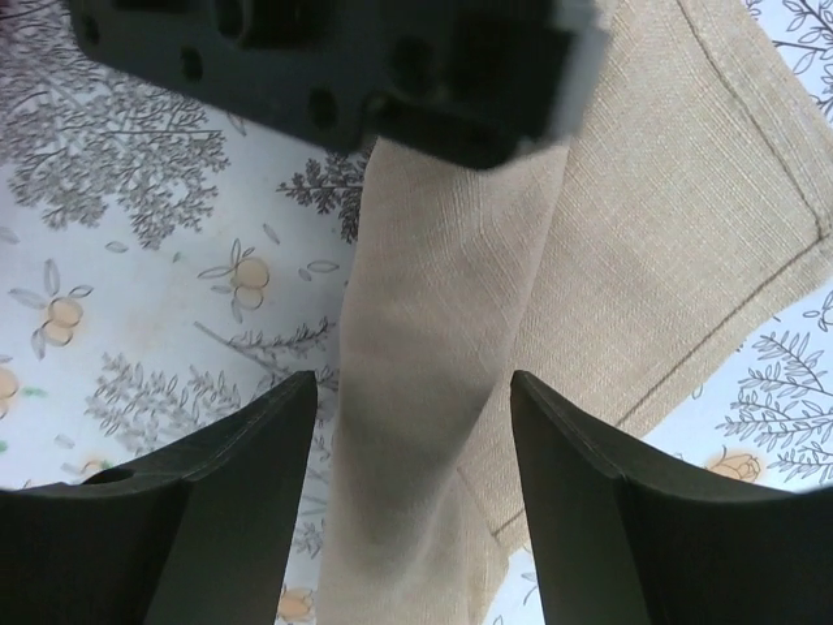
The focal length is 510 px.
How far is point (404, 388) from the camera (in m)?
0.14
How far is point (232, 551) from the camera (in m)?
0.09
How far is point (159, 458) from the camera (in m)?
0.09
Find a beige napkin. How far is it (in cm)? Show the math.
Location: (608, 266)
Endpoints: (332, 480), (771, 44)
Size in pixels = sqrt((771 - 332)**2 + (480 - 44)**2) = 619 px
Physical size ~ 17.7 cm
Distance from the camera = focal length * physical size / size in pixels = 510 * 17.7 / 619 = 14.6 cm
